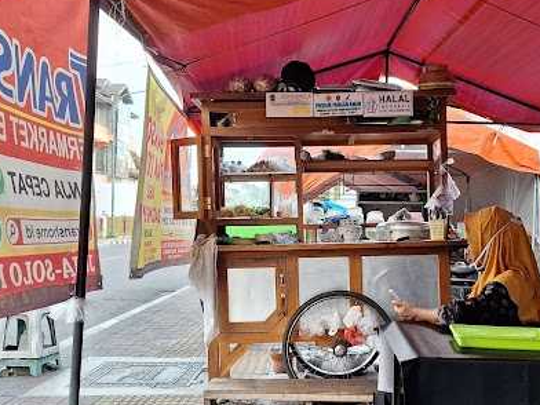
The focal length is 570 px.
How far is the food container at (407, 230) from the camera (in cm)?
484.0
